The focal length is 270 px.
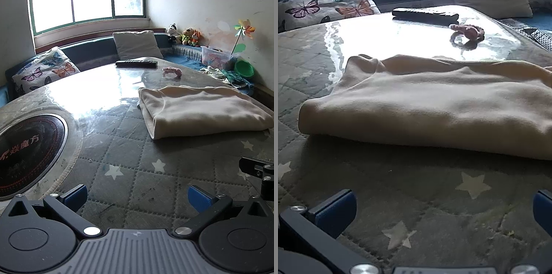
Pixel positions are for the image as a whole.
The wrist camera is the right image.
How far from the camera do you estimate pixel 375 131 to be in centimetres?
23.4

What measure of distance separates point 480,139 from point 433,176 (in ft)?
0.159

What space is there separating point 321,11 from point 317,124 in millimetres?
1505

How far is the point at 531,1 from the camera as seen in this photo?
6.171ft

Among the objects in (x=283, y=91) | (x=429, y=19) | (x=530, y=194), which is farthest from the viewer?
(x=429, y=19)

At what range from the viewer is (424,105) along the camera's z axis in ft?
0.781

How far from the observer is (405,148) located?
0.241m

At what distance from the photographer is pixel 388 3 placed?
179.7 centimetres

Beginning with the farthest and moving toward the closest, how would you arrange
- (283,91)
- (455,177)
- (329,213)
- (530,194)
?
1. (283,91)
2. (455,177)
3. (530,194)
4. (329,213)

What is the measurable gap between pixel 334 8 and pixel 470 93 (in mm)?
1538

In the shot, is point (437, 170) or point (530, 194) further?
point (437, 170)

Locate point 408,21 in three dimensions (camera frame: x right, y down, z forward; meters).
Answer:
(-0.020, -0.264, 0.587)

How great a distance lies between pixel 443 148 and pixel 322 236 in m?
0.172

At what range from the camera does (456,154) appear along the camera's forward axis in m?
0.230

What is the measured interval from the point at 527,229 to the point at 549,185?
4.7 cm

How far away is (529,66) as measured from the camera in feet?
0.962

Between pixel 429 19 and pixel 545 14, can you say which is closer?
pixel 429 19

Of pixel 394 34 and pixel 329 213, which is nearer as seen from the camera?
pixel 329 213

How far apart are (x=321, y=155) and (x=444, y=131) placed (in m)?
0.115

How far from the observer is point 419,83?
0.967 ft

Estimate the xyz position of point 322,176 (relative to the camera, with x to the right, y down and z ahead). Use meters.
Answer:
(-0.079, 0.034, 0.220)

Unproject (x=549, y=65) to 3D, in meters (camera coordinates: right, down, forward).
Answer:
(0.199, -0.107, 0.361)

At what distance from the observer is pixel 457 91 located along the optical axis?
0.268 metres
